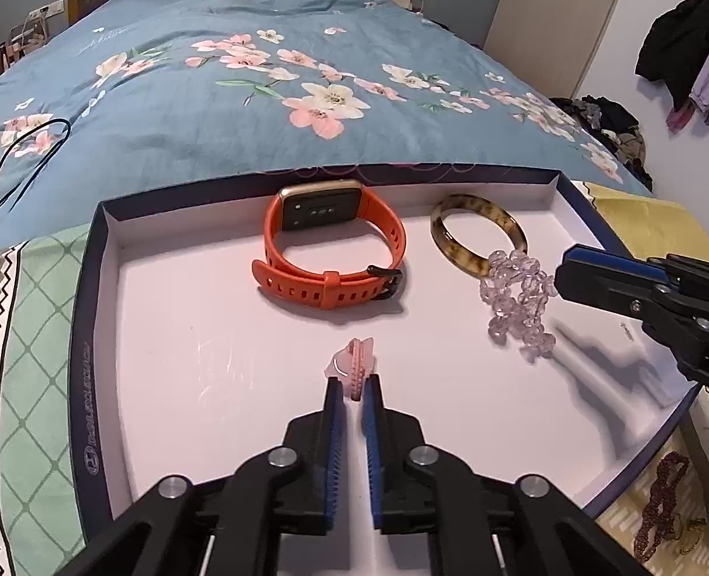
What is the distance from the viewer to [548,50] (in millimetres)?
1539

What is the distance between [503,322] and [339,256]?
8.7 centimetres

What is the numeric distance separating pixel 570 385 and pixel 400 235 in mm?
116

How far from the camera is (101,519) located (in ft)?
0.22

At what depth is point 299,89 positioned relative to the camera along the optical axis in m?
0.41

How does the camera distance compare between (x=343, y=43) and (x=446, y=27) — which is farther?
(x=446, y=27)

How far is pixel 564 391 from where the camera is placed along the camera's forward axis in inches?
5.94

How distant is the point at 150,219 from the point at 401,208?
134mm

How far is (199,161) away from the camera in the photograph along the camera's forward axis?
30.8 cm

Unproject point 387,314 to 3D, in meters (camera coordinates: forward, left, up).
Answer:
(0.160, -0.015, -0.012)

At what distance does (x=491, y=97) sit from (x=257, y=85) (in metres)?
0.54

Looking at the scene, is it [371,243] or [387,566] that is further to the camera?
[371,243]

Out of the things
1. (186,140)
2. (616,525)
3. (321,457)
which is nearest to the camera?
(321,457)

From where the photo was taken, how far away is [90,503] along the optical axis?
67mm

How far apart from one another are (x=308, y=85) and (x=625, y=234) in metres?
0.42

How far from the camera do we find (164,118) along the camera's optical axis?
1.040 feet

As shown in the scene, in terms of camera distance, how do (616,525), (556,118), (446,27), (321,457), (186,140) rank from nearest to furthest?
1. (321,457)
2. (616,525)
3. (186,140)
4. (556,118)
5. (446,27)

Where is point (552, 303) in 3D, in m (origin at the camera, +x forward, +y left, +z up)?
(0.186, -0.115, -0.008)

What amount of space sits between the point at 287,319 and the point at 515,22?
256.8 centimetres

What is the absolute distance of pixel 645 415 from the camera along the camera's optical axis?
0.489ft

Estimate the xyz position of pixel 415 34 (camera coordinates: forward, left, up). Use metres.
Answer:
(0.944, -0.200, 0.829)

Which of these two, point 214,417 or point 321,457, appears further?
point 214,417

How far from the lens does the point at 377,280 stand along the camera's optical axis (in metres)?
0.15
